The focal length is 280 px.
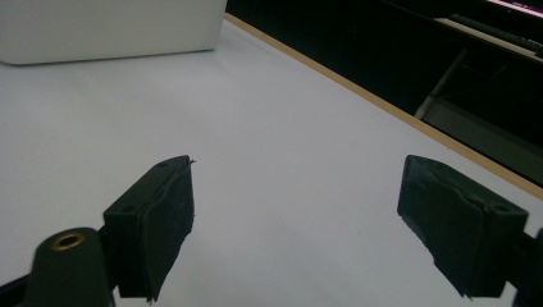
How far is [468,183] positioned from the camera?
7.5cm

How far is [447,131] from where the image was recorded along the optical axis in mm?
1599

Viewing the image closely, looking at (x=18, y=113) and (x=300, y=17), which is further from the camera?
(x=300, y=17)

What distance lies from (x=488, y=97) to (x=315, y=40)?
40.28 inches

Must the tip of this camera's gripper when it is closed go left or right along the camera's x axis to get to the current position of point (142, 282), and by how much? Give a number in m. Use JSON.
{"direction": "left", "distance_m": 0.039}

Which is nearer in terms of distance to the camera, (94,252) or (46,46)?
(94,252)

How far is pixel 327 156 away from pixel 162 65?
0.237m

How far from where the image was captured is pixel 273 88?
391 millimetres

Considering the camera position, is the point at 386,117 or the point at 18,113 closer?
the point at 18,113

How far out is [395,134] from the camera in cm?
38.2

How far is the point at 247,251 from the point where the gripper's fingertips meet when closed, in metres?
0.099

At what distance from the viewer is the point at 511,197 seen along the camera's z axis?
0.334 meters

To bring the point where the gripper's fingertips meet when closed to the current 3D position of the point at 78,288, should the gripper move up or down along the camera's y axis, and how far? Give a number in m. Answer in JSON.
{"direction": "down", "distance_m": 0.016}

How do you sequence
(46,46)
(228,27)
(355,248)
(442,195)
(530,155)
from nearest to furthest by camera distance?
(442,195) < (355,248) < (46,46) < (228,27) < (530,155)

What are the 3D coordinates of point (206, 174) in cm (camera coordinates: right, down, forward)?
(-5.3, 1.8, 23.2)

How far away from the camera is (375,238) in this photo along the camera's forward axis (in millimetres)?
228

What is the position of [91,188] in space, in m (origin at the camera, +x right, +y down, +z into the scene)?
(-0.124, 0.025, 0.192)

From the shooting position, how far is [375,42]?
1663 mm

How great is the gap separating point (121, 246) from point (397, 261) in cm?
21.3

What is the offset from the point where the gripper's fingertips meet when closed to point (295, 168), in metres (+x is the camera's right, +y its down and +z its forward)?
(0.015, 0.008, 0.156)

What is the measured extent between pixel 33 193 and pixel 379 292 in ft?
0.783

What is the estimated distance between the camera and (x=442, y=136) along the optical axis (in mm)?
472

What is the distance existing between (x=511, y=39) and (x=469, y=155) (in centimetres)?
112.0

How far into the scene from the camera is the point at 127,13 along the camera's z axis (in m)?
0.308

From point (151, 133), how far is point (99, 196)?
79 mm

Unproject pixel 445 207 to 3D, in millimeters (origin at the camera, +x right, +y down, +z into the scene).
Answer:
(48, 15, 77)

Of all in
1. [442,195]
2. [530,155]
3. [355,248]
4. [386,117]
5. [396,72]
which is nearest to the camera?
[442,195]
